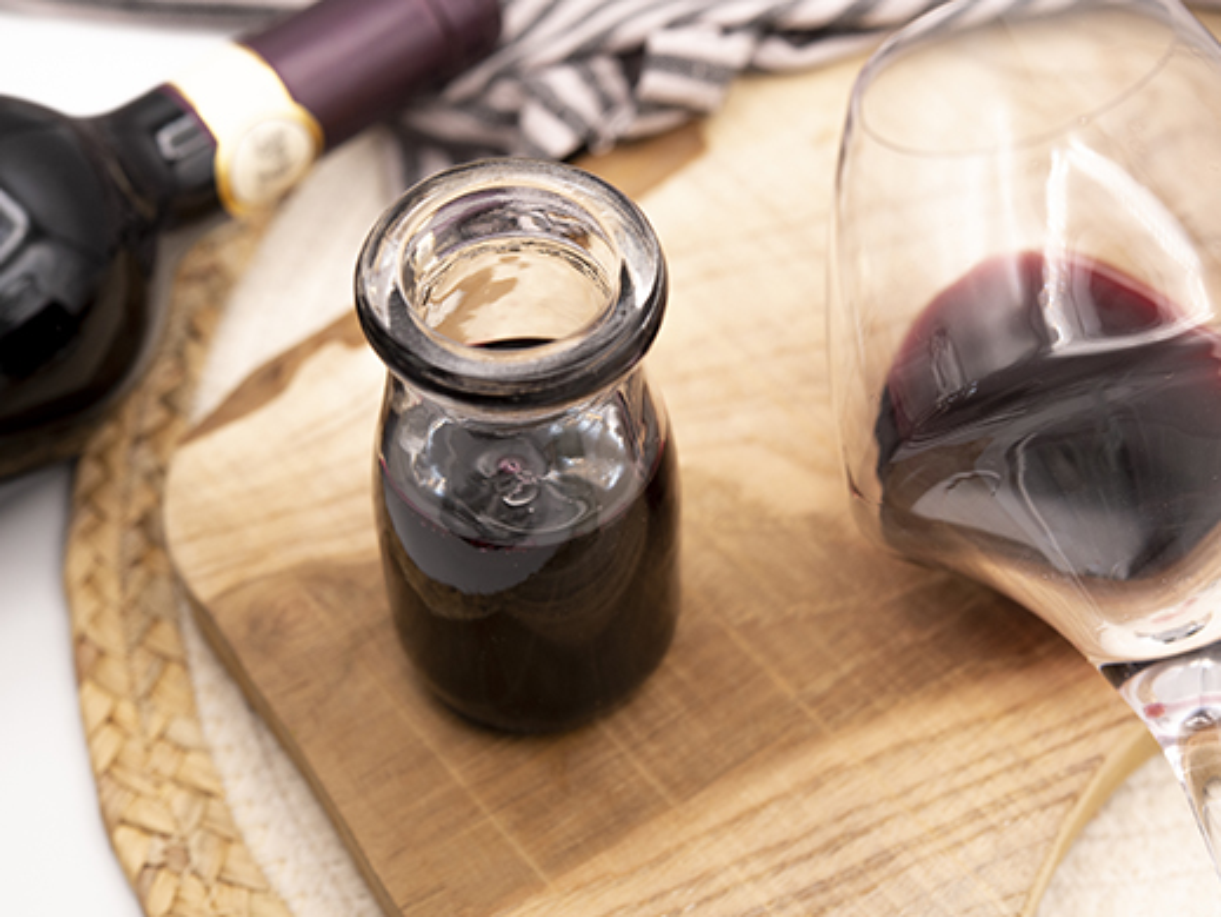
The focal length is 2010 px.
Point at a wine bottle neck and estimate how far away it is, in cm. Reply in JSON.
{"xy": [163, 156], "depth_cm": 42.7}
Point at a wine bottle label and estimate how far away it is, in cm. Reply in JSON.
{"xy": [250, 128], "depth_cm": 42.6}
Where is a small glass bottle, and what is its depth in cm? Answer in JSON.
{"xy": [521, 443], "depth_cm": 33.8}
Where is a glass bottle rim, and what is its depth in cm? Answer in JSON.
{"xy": [457, 229], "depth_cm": 34.3}
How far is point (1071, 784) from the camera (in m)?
0.375
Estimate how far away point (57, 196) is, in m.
0.410
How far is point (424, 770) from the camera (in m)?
0.381
